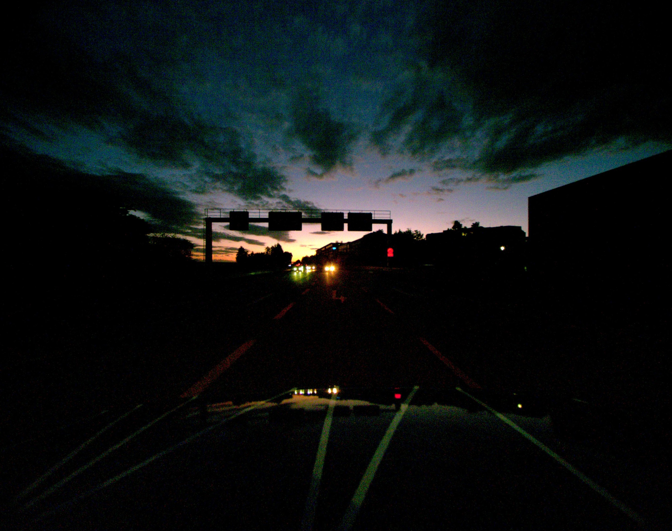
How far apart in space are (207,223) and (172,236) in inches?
152

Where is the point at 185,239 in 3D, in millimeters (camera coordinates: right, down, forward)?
(-16371, -3136, 25507)

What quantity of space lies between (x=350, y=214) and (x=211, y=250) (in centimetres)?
1690

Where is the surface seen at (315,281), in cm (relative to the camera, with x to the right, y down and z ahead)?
(-220, 137, 2327)

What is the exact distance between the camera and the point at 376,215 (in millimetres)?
28069

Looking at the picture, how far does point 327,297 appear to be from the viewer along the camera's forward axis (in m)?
12.1

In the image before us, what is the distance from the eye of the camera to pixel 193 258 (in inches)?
1072

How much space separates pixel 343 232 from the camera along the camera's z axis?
2896cm

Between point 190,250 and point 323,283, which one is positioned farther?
point 190,250

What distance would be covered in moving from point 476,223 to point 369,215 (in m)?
28.6

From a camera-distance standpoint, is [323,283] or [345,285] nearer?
[345,285]

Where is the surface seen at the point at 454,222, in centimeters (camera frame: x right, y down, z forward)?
(3057, -1173, 6133)

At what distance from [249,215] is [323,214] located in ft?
29.6

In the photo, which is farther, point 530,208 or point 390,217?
point 530,208

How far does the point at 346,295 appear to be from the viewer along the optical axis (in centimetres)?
1255

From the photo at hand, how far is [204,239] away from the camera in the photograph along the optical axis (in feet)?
89.7

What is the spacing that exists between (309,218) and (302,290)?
536 inches

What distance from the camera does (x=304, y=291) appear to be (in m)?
15.2

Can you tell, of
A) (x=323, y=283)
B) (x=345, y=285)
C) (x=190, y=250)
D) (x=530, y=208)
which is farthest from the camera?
(x=530, y=208)

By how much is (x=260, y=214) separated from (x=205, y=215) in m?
6.25

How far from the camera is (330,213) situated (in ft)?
91.5

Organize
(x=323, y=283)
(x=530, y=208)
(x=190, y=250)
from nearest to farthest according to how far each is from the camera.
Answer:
1. (x=323, y=283)
2. (x=190, y=250)
3. (x=530, y=208)

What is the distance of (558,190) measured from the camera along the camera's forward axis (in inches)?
1743
